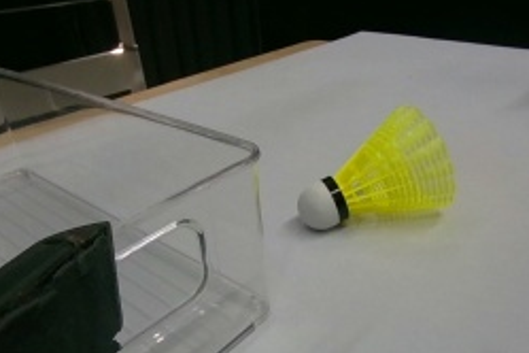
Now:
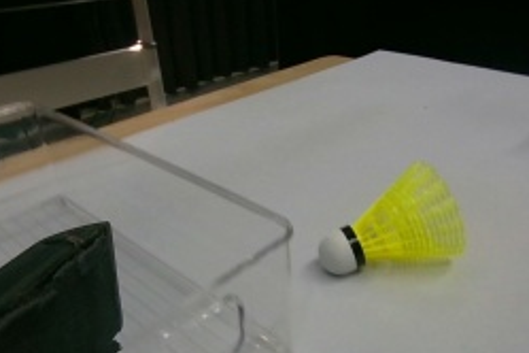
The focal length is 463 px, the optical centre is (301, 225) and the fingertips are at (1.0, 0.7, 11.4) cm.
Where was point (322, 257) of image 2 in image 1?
[302, 211]
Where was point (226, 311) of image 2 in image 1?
[181, 233]
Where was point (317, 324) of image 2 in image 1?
[297, 278]
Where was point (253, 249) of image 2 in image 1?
[214, 170]
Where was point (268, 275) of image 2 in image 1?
[235, 210]
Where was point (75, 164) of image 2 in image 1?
[41, 141]
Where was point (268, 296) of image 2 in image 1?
[239, 242]
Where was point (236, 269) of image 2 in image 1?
[193, 186]
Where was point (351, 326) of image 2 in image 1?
[334, 279]
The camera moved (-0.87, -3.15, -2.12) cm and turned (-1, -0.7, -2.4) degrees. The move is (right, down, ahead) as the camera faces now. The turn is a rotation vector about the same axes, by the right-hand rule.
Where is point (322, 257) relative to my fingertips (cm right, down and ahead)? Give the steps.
Match in image 1: (302, 211)
Lens distortion: small
Corrected for the turn = (302, 211) rotated by (1, 0.7, 2.4) degrees = (308, 203)
Shift in y = 203 - 257 = -54 px
Pixels from centre = 203 - 225 = -22 px
Depth = (focal length * move down - pixels from centre * move ahead) / shift = (463 * (-3.15) - (-22) * (-2.12)) / (-54) = (-1458.45 - 46.64) / (-54) = -1505.09 / (-54) = 27.9 cm
Right of the camera = (x - centre x) * depth / focal length = (322 - 301) * 27.9 / 463 = 1.3 cm
Down from the camera = (y - centre y) * depth / focal length = (257 - 225) * 27.9 / 463 = 1.9 cm
From the fingertips = (right, down, depth) - fingertips = (1.3, 1.9, 27.9) - (1.0, 0.7, 11.4) = (0.3, 1.2, 16.5) cm
If I closed now, would that point be between the fingertips? no
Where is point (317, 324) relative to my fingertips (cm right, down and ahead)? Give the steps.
Match in image 1: (297, 278)
Lens distortion: small
Corrected for the turn = (297, 278) rotated by (1, 0.7, 2.4) degrees = (301, 270)
Shift in y = 270 - 324 = -54 px
Pixels from centre = 270 - 225 = 45 px
Depth = (focal length * move down - pixels from centre * move ahead) / shift = (463 * (-3.15) - 45 * (-2.12)) / (-54) = (-1458.45 - (-95.4)) / (-54) = -1363.05 / (-54) = 25.2 cm
Right of the camera = (x - centre x) * depth / focal length = (317 - 301) * 25.2 / 463 = 0.9 cm
Down from the camera = (y - centre y) * depth / focal length = (324 - 225) * 25.2 / 463 = 5.4 cm
From the fingertips = (right, down, depth) - fingertips = (0.9, 5.4, 25.2) - (1.0, 0.7, 11.4) = (-0.1, 4.7, 13.8) cm
If I closed now, would that point be between the fingertips? no
